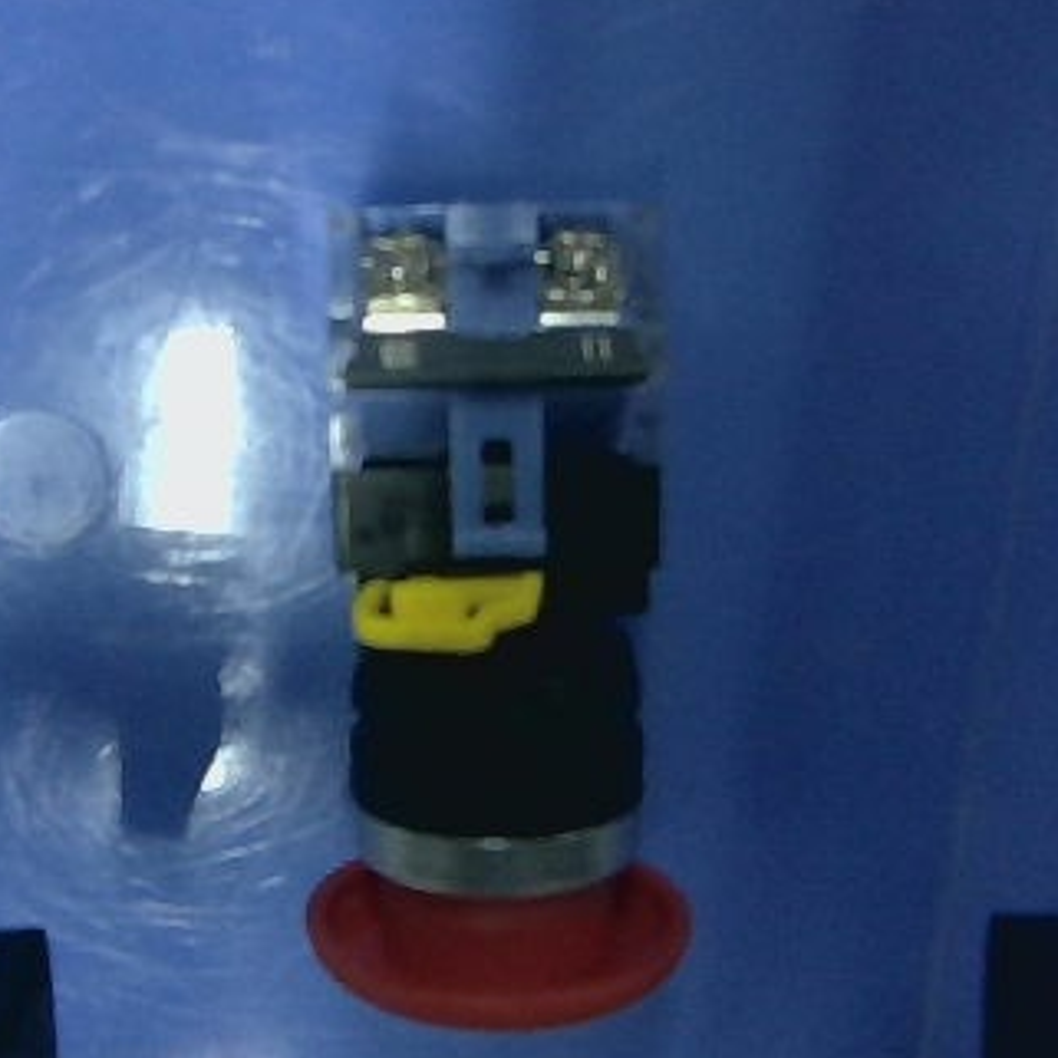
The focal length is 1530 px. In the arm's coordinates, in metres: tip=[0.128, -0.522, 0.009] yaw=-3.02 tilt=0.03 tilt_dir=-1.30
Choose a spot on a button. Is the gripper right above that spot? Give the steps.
Button: pixel (499, 670)
Spot straight below the gripper: (506, 956)
Gap right in the image ≈ -0.002 m
Gap up in the image ≈ 0.034 m
Image right, in the arm's axes = (cos(yaw), sin(yaw)) = (cos(-3.02), sin(-3.02)) = (-0.993, -0.121)
Image up, in the arm's axes = (-sin(yaw), cos(yaw)) = (0.121, -0.993)
Move = gap right × image right + gap up × image up = -0.002 × (-0.993, -0.121) + 0.034 × (0.121, -0.993) = (0.006, -0.034) m
Target = tip + move = (0.128, -0.522) + (0.006, -0.034) = (0.134, -0.556) m
Distance to move = √(0.006² + (-0.034)²) = 0.035 m
Lined up (within 0.02 m)? 0.035 ≥ 0.02, so no
